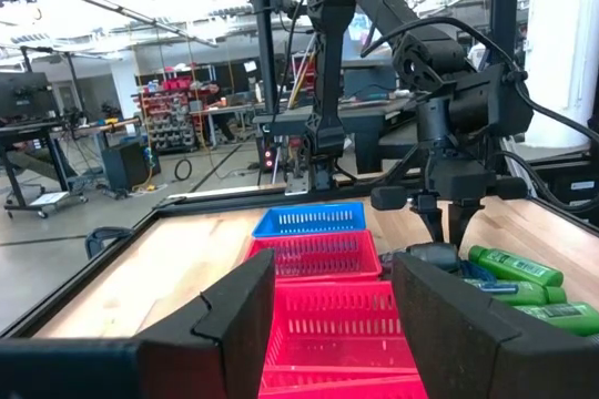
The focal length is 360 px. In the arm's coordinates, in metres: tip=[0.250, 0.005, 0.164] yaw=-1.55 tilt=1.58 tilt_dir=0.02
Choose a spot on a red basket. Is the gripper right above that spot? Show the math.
Red basket: pixel (334, 256)
Going straight down, the gripper lands: below the picture
Error right in the picture ~ 0.015 m
Error up in the picture ~ 0.362 m
Picture right, in the arm's axes = (cos(yaw), sin(yaw)) = (cos(-1.55), sin(-1.55)) = (0.021, -1.000)
Picture up, in the arm's axes = (-sin(yaw), cos(yaw)) = (1.000, 0.021)
Move = error right * picture right + error up * picture up = 0.015 * (0.021, -1.000) + 0.362 * (1.000, 0.021) = (0.362, -0.007) m
Target = tip + move = (0.250, 0.005) + (0.362, -0.007) = (0.612, -0.002) m
Length of the move = sqrt(0.362**2 + (-0.007)**2) = 0.362 m
Lined up (within 0.02 m)? 0.362 >= 0.02, so no
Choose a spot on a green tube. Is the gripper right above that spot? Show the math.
Green tube: pixel (531, 294)
Going straight down, the gripper lands: below the picture
Error right in the picture ~ 0.214 m
Error up in the picture ~ 0.228 m
Picture right, in the arm's axes = (cos(yaw), sin(yaw)) = (cos(-1.55), sin(-1.55)) = (0.021, -1.000)
Picture up, in the arm's axes = (-sin(yaw), cos(yaw)) = (1.000, 0.021)
Move = error right * picture right + error up * picture up = 0.214 * (0.021, -1.000) + 0.228 * (1.000, 0.021) = (0.232, -0.209) m
Target = tip + move = (0.250, 0.005) + (0.232, -0.209) = (0.482, -0.204) m
Length of the move = sqrt(0.232**2 + (-0.209)**2) = 0.312 m
Lined up (within 0.02 m)? 0.312 >= 0.02, so no
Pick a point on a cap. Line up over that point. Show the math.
Cap: pixel (556, 294)
Going straight down, the gripper lands: below the picture
Error right in the picture ~ 0.236 m
Error up in the picture ~ 0.223 m
Picture right, in the arm's axes = (cos(yaw), sin(yaw)) = (cos(-1.55), sin(-1.55)) = (0.021, -1.000)
Picture up, in the arm's axes = (-sin(yaw), cos(yaw)) = (1.000, 0.021)
Move = error right * picture right + error up * picture up = 0.236 * (0.021, -1.000) + 0.223 * (1.000, 0.021) = (0.228, -0.231) m
Target = tip + move = (0.250, 0.005) + (0.228, -0.231) = (0.478, -0.226) m
Length of the move = sqrt(0.228**2 + (-0.231)**2) = 0.325 m
Lined up to begin with (within 0.02 m)? 0.325 >= 0.02, so no
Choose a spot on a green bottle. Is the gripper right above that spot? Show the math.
Green bottle: pixel (509, 266)
Going straight down, the gripper lands: below the picture
Error right in the picture ~ 0.213 m
Error up in the picture ~ 0.271 m
Picture right, in the arm's axes = (cos(yaw), sin(yaw)) = (cos(-1.55), sin(-1.55)) = (0.021, -1.000)
Picture up, in the arm's axes = (-sin(yaw), cos(yaw)) = (1.000, 0.021)
Move = error right * picture right + error up * picture up = 0.213 * (0.021, -1.000) + 0.271 * (1.000, 0.021) = (0.275, -0.207) m
Target = tip + move = (0.250, 0.005) + (0.275, -0.207) = (0.525, -0.202) m
Length of the move = sqrt(0.275**2 + (-0.207)**2) = 0.344 m
Lined up (within 0.02 m)? 0.344 >= 0.02, so no
